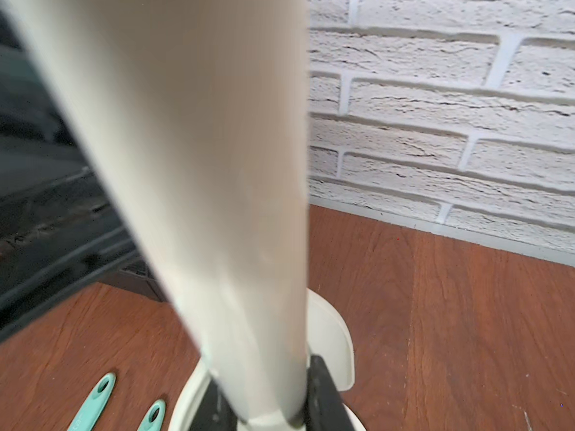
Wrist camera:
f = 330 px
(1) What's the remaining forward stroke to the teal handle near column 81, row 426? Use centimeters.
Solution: 10.8 cm
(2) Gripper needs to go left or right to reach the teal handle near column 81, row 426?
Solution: left
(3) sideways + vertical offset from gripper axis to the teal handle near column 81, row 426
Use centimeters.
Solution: left 17.1 cm, then down 21.5 cm
